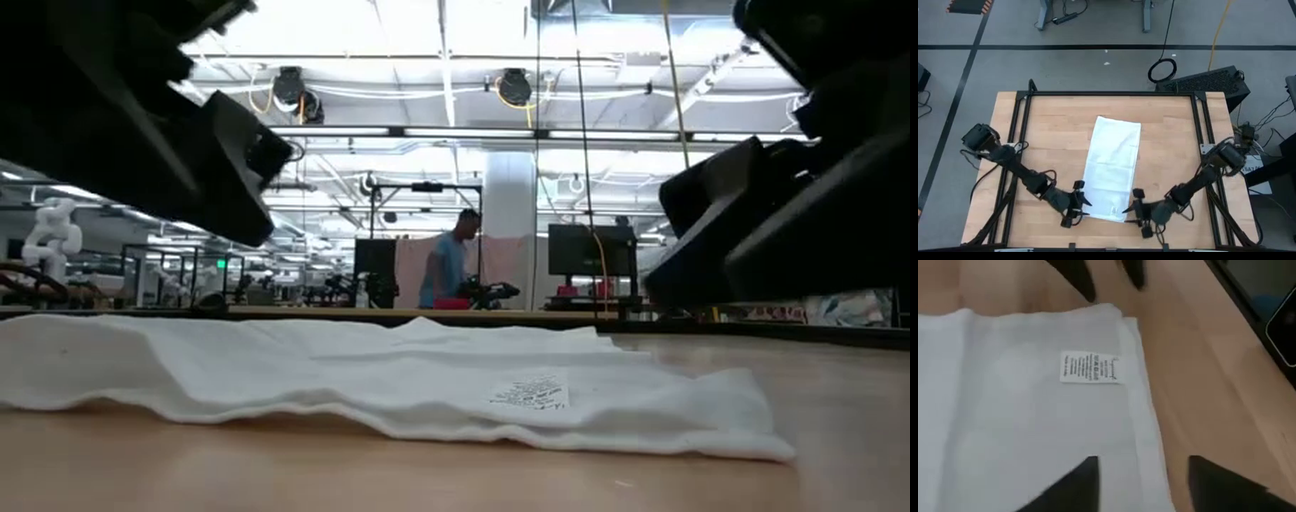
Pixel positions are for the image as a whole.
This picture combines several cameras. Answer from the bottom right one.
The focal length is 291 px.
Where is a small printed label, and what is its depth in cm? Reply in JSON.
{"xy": [1089, 367], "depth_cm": 21.3}
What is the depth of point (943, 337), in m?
0.217
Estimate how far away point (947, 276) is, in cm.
25.5
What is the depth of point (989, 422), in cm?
18.2
